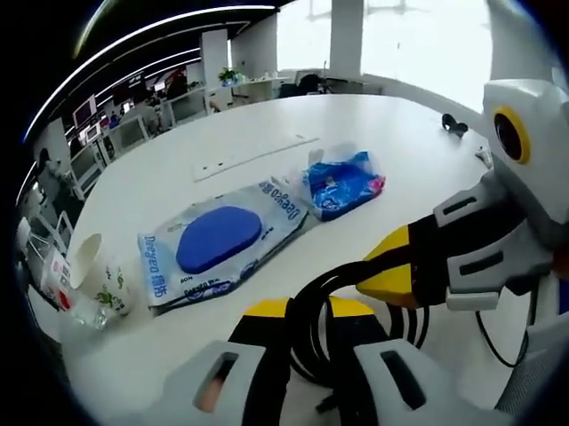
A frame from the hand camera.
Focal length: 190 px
Report the depth value at the surface at <157, 225>. A rough figure will do.
Approx. 0.23 m
I need to know: is the surface at <197, 85> nearer the camera than the surface at <172, 290> is? (Y/N)
N
checking depth order, the surface at <319, 107> or the surface at <332, 123> nearer the camera?
The surface at <332, 123>
Between the surface at <288, 162> and the surface at <221, 132>, which is nearer the lens?
The surface at <288, 162>
What's the as-the-crow-flies distance from the surface at <157, 225> to the surface at <332, 123>? A rough figure will do.
Approx. 0.52 m
